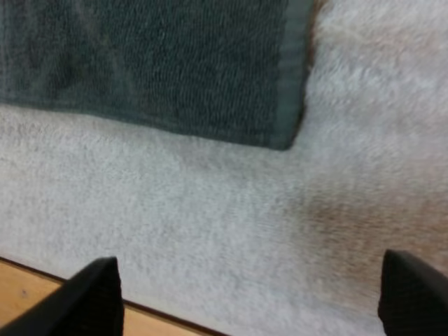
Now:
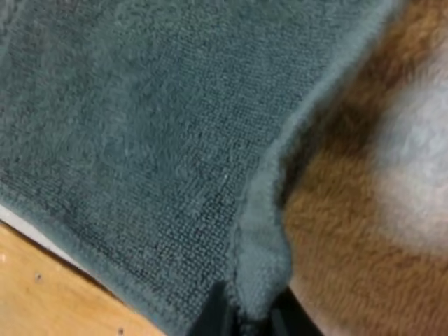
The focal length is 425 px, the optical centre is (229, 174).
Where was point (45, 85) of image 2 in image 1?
out of view
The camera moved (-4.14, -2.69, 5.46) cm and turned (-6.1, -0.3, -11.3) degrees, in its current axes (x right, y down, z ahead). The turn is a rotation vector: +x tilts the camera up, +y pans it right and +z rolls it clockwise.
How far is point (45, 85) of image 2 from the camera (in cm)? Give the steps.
Match in image 1: out of view, so can't triangulate
Depth by eye ≈ 18.2 cm
